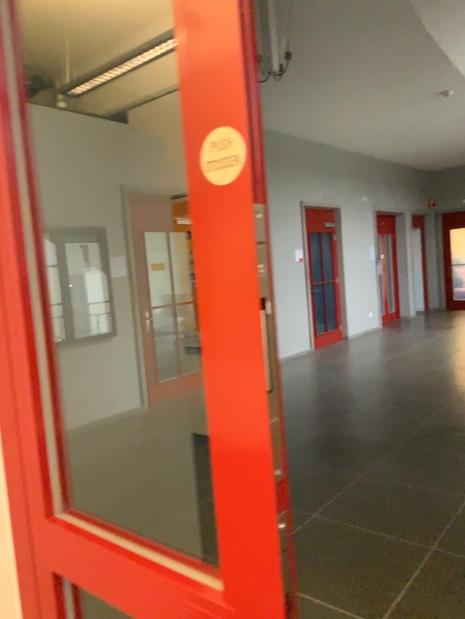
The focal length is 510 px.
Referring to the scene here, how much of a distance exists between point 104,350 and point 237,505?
2.68ft

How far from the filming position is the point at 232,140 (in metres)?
0.54

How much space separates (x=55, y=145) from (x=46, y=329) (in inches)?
20.9

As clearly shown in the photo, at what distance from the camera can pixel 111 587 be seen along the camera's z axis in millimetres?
775

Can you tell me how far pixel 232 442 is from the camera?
58 centimetres

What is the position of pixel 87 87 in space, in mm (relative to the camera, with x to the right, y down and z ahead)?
(-943, -1412, 3352)

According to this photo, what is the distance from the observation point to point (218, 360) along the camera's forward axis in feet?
1.94

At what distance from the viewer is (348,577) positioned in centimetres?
239

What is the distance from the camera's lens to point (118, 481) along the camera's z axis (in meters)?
1.35

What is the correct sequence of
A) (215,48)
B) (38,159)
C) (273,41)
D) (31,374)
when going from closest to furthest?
(215,48) → (31,374) → (38,159) → (273,41)

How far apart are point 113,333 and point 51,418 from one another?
0.48 m

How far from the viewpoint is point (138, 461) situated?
1.40 m

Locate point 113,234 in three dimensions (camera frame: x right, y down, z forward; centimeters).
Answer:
(-31, -18, 136)

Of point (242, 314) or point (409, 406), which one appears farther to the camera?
point (409, 406)

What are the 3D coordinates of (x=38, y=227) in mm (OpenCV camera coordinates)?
(-335, -131, 891)

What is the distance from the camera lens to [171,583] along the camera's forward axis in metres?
0.68

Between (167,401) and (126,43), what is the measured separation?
133 inches

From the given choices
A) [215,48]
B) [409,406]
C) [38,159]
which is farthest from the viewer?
[409,406]

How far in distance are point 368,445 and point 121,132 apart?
3396 millimetres

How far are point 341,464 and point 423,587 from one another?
1.40 meters

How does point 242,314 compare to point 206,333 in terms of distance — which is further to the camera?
point 206,333

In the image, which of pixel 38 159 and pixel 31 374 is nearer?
pixel 31 374

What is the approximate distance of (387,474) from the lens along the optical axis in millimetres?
3494
